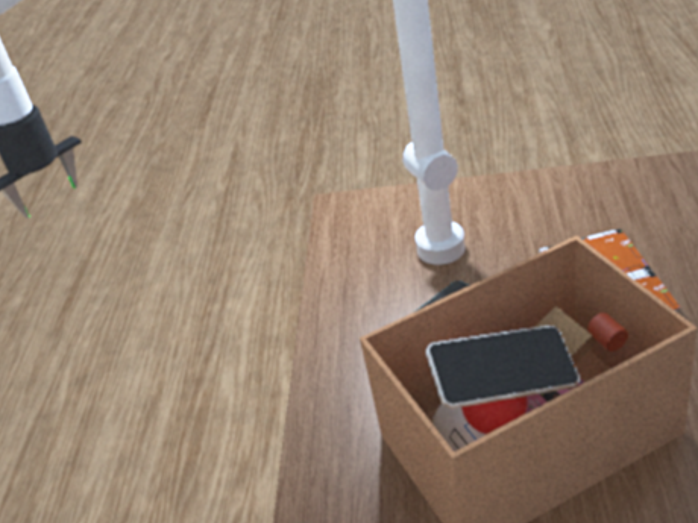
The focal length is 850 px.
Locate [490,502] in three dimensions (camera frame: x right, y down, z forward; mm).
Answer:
(147, 250, 878)

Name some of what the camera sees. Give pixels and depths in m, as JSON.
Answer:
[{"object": "cylinder", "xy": [607, 332], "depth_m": 0.935}, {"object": "phone", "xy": [501, 366], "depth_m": 0.914}]

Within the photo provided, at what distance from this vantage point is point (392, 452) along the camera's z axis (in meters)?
1.038

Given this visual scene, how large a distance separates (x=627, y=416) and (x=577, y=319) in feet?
0.707

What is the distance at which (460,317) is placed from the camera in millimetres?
1007

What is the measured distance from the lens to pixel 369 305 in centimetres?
125.3

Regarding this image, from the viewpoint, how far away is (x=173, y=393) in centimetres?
233.0

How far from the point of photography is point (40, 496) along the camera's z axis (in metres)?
2.130

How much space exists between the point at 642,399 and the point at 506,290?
203 mm

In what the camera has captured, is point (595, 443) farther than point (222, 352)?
No

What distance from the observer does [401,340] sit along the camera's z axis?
3.221 feet

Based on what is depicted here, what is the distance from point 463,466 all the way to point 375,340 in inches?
7.69

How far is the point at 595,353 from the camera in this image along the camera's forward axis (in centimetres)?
109.8

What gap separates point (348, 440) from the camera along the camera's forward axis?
1064mm

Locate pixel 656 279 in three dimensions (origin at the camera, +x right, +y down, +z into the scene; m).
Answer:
(0.424, 0.026, 1.165)

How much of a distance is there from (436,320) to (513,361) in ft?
0.367
